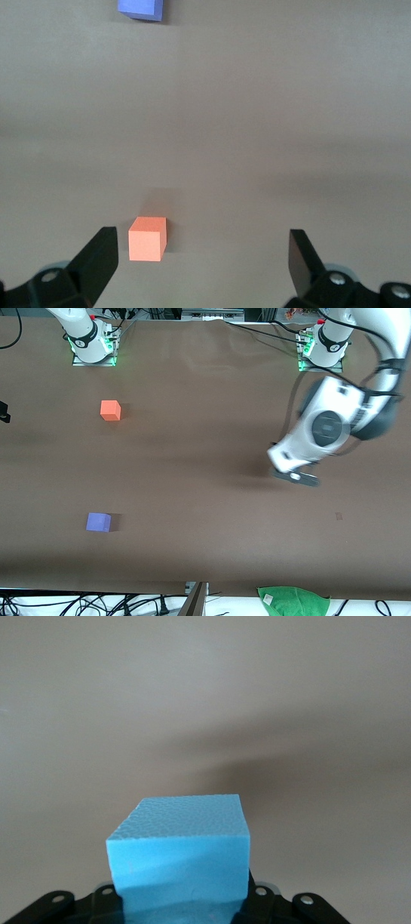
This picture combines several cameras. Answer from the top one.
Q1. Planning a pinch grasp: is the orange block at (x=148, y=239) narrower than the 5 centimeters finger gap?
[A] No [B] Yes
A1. A

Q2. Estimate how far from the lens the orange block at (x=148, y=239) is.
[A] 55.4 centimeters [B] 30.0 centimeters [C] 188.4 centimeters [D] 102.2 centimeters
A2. A

